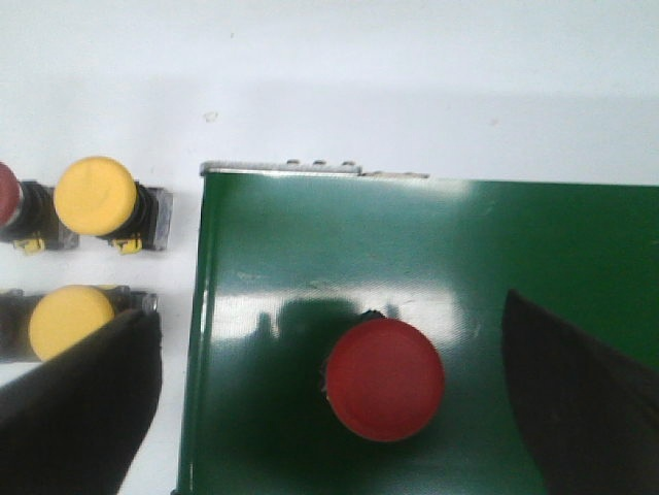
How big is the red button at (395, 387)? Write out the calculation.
Real size ≈ 3.5 cm
Endpoints: (333, 346), (434, 413)
Size in the image = √((434 - 333)² + (413 - 346)²) = 121 px
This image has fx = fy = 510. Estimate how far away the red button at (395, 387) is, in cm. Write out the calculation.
Depth = focal length × real size / size in the image = 510 × 3.5 / 121 = 14.8 cm
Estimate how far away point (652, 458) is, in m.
0.07
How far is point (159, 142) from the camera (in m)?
0.32
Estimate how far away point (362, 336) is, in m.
0.15
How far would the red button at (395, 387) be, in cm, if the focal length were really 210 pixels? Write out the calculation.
Depth = focal length × real size / size in the image = 210 × 3.5 / 121 = 6.1 cm
